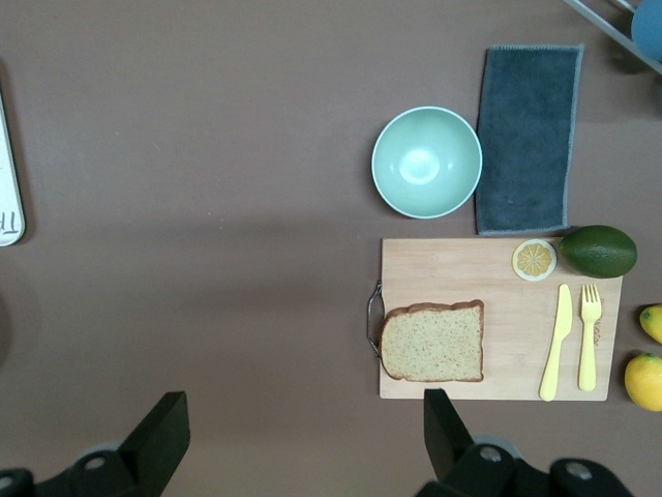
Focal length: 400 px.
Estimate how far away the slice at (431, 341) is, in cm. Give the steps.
Real size ≈ 13.8 cm
Opposite edges: (381, 341), (481, 341)
Apparent size = 481 − 381 = 100 px
Depth = focal length × real size ÷ apparent size = 400 × 13.8 ÷ 100 = 55.2 cm
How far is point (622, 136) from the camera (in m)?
0.518
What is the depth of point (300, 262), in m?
0.563
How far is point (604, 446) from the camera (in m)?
0.594
